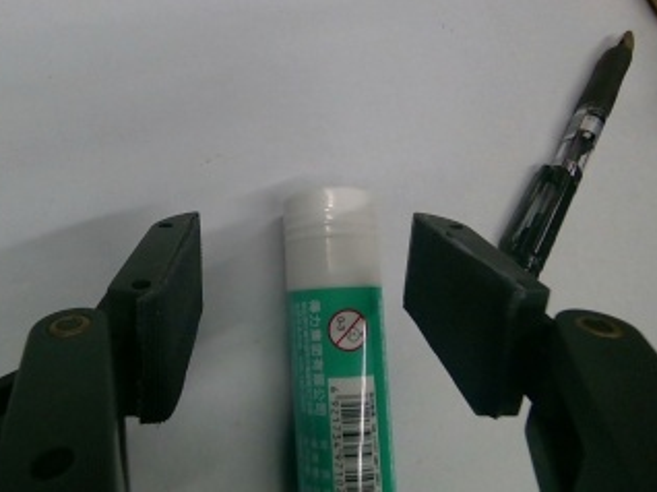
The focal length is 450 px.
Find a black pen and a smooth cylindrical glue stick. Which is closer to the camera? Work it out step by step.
Black pen: at (532, 232), depth ≈ 15.8 cm
Smooth cylindrical glue stick: at (331, 238), depth ≈ 11.3 cm
Comparison: 11.3 < 15.8
Answer: smooth cylindrical glue stick
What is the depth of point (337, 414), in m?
0.107
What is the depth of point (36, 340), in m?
0.064
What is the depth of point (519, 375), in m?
0.075
